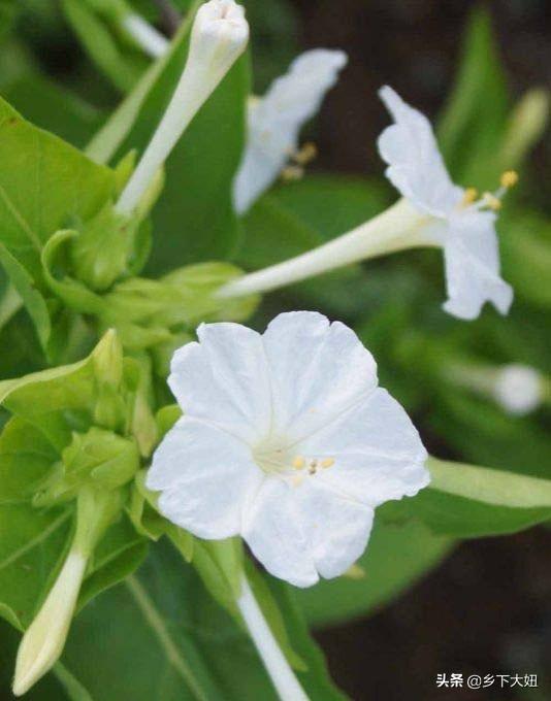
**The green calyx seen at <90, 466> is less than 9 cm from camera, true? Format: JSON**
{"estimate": false}

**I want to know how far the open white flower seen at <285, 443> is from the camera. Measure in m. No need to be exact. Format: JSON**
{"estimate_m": 0.19}

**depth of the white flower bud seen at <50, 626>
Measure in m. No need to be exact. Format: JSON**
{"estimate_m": 0.18}

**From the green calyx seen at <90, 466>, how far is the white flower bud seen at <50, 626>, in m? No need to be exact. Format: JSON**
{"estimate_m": 0.02}

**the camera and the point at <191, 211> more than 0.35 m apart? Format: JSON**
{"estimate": false}

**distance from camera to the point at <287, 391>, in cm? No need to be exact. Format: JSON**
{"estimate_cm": 18}

